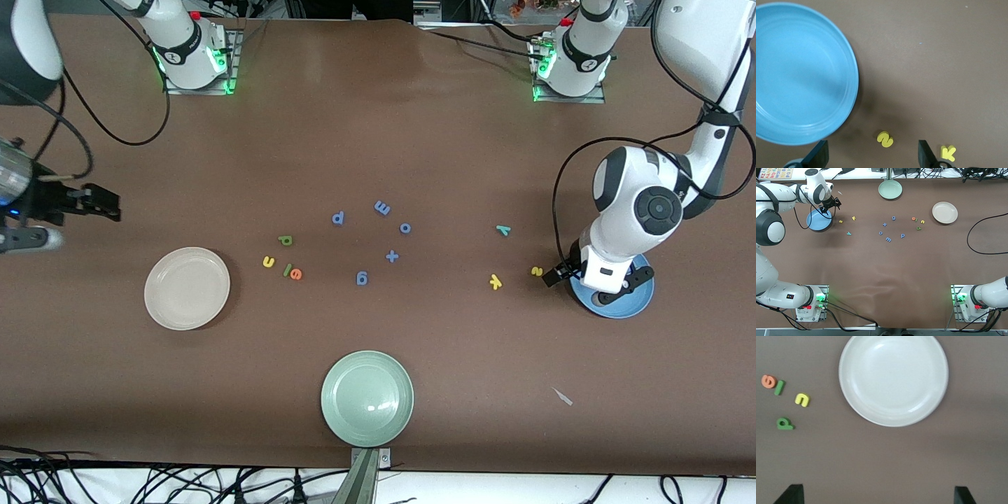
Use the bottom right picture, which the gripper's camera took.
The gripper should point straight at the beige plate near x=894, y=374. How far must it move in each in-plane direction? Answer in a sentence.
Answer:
The sideways and vertical offset from the gripper's axis to the beige plate near x=894, y=374 is 6 mm right and 68 mm up.
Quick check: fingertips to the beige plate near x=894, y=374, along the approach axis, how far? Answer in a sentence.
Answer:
The fingertips would draw even with the beige plate near x=894, y=374 after a forward move of 335 mm.
